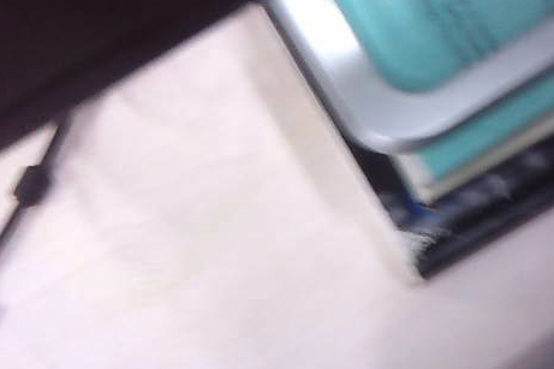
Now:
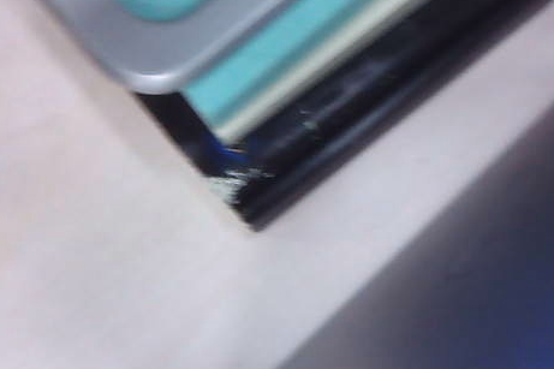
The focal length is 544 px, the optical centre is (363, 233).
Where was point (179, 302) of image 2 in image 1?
[337, 340]
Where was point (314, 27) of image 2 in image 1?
[540, 107]
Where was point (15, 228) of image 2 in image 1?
[202, 248]
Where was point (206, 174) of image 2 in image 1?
[398, 228]
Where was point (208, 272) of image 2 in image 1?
[368, 315]
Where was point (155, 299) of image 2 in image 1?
[316, 334]
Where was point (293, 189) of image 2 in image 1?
[467, 249]
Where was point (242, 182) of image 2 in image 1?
[430, 239]
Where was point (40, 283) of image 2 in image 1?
[216, 301]
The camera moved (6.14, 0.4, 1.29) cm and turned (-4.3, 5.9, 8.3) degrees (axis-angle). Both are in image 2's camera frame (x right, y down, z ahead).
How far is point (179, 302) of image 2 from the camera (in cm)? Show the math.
Same point in image 1: (337, 340)
Lens distortion: small
Without the rotation = (337, 340) rotated by (4.3, -5.9, -8.3) degrees = (294, 306)
Parallax in x = 294 - 179 = 115 px
Pixels from centre = 294 - 363 = -69 px
Depth = (focal length × move right - pixels from centre × move ahead) / parallax = (544 × 6.14 - (-69) × 1.29) / 115 = (3340.16 - (-89.01)) / 115 = 3429.17 / 115 = 29.8 cm
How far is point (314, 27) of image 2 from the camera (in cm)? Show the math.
Same point in image 1: (540, 107)
Lens distortion: small
Without the rotation = (540, 107) rotated by (4.3, -5.9, -8.3) degrees = (461, 47)
Parallax in x = 461 - 314 = 147 px
Pixels from centre = 461 - 363 = 98 px
Depth = (focal length × move right - pixels from centre × move ahead) / parallax = (544 × 6.14 - 98 × 1.29) / 147 = (3340.16 - 126.42) / 147 = 3213.74 / 147 = 21.9 cm
